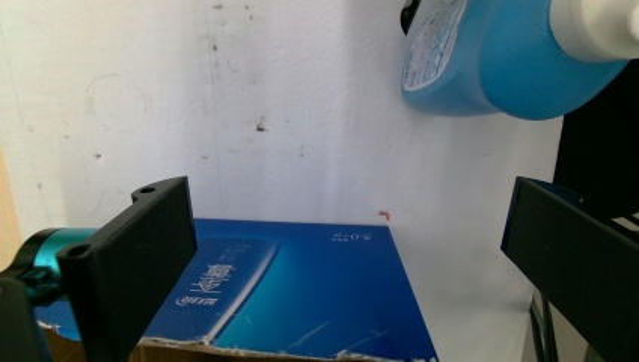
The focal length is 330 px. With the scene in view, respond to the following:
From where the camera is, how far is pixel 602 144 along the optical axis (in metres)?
0.35

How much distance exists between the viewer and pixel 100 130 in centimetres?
29.4

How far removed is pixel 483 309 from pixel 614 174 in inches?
8.37

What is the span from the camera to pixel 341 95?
0.905 feet

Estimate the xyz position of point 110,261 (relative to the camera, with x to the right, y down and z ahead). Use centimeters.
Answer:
(-4.0, 1.6, 6.3)

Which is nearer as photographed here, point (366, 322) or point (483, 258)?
point (366, 322)

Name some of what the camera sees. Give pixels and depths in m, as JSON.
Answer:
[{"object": "bottle", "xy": [489, 61], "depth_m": 0.119}]

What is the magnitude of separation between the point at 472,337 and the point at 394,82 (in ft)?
0.84

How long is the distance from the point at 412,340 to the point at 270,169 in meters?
0.18

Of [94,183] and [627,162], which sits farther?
[627,162]

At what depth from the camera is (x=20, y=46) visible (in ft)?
0.92

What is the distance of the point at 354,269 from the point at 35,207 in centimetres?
31.7

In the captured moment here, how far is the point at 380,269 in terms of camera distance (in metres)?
0.22

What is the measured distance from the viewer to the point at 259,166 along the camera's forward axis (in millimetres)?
293

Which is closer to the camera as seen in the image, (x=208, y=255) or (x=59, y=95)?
(x=208, y=255)

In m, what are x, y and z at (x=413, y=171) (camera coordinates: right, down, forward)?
(0.084, -0.008, 0.287)

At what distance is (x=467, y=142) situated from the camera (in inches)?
10.99

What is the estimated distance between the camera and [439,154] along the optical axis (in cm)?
28.3
